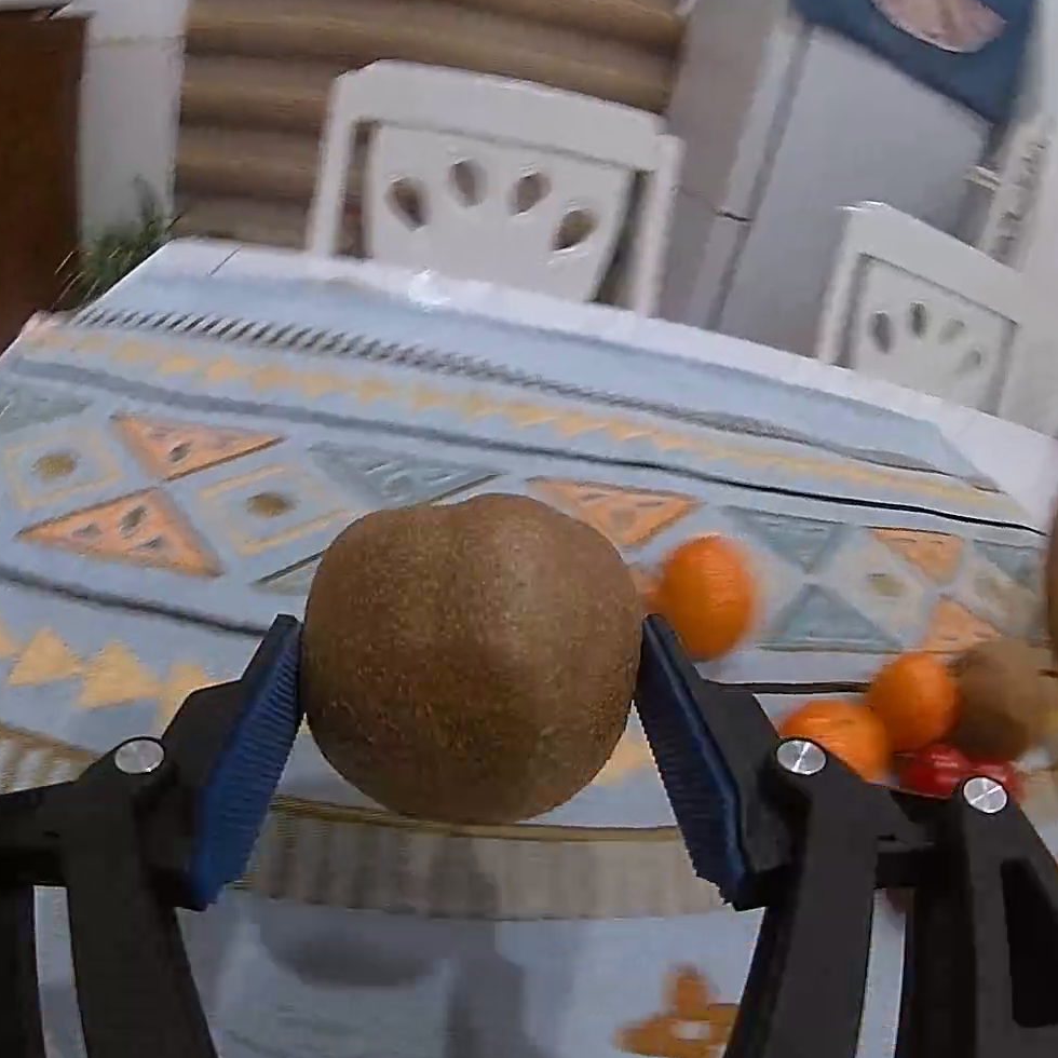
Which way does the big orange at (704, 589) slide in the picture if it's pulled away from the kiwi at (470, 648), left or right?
right
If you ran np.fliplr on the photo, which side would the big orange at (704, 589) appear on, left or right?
left
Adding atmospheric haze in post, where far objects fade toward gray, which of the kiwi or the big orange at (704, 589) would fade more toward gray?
the big orange
